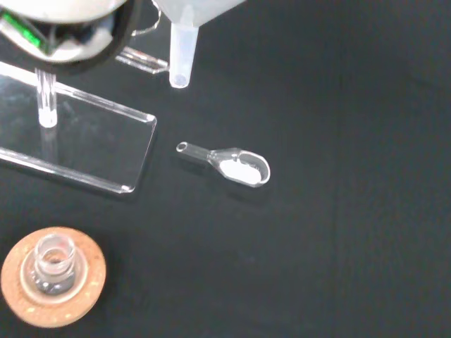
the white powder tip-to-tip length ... 4.9 cm
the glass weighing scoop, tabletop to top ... 2.3 cm
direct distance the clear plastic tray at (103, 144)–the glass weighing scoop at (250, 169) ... 15.8 cm
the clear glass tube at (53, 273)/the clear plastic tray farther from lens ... The clear plastic tray
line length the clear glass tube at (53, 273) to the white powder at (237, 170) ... 22.3 cm
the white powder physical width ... 2.0 cm
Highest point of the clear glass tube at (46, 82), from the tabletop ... 6.5 cm
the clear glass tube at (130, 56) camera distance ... 49.9 cm
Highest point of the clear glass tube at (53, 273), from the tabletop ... 8.9 cm
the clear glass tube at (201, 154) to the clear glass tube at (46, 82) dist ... 16.6 cm
